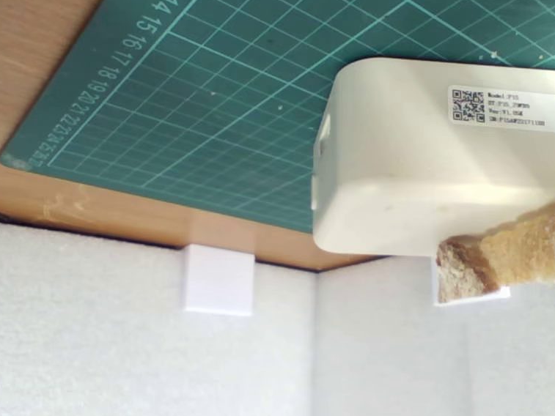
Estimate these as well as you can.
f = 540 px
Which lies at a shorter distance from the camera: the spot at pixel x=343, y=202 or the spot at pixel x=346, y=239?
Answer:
The spot at pixel x=343, y=202.
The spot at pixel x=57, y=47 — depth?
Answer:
Approximately 0.258 meters.
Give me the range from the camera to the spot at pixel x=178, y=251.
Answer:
Approximately 0.580 meters.
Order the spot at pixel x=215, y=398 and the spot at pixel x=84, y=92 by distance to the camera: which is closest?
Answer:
The spot at pixel x=84, y=92.
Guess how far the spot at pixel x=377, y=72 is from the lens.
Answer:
Approximately 0.236 meters.
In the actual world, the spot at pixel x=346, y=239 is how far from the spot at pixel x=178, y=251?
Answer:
Approximately 0.324 meters.
